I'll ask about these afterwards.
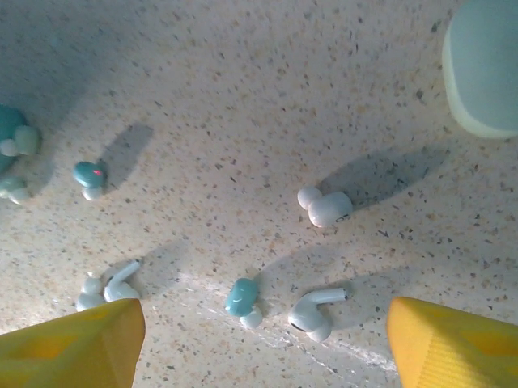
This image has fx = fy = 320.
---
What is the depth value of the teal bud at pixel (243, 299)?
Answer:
16.7 centimetres
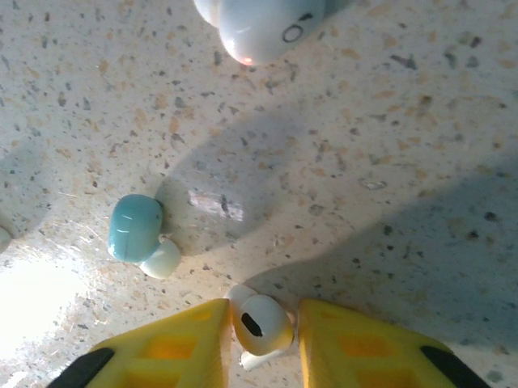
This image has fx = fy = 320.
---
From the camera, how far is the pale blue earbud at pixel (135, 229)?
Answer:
8.8 centimetres
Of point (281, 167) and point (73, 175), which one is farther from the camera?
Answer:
point (73, 175)
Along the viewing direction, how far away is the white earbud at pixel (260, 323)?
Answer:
8.6 centimetres
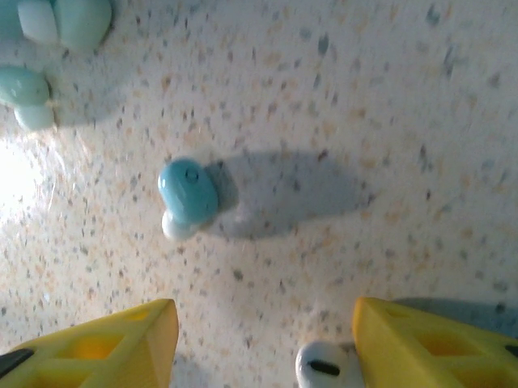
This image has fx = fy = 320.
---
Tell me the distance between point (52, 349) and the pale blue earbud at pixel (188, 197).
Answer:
4.8 centimetres
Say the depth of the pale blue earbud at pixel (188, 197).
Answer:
9.3 centimetres
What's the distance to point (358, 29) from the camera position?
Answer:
8.1 centimetres
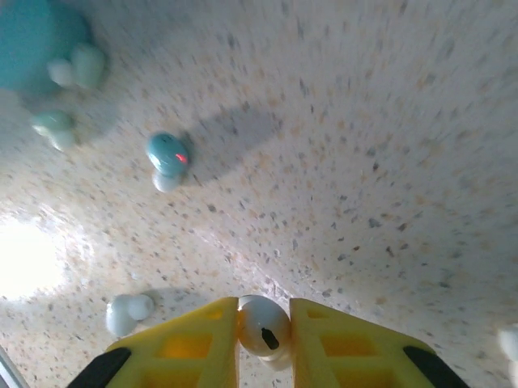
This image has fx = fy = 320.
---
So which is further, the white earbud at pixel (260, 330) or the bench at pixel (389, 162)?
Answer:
the bench
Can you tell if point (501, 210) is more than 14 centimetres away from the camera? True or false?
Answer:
false
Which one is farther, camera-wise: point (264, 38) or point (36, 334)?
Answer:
point (36, 334)
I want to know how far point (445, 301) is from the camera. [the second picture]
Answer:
7.7 centimetres
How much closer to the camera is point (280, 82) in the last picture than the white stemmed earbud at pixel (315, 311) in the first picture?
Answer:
2.8 centimetres
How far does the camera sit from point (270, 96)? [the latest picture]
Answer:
13.2 centimetres
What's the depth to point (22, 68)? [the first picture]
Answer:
24.5 centimetres
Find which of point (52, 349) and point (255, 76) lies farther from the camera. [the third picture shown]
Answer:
point (255, 76)
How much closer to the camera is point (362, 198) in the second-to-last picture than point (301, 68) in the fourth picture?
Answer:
3.9 centimetres
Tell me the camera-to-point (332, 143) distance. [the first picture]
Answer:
16.3 centimetres
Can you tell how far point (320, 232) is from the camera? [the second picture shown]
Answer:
8.2 centimetres
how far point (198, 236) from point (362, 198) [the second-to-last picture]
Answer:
5.6 centimetres
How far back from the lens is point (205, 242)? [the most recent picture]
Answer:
15.0 centimetres
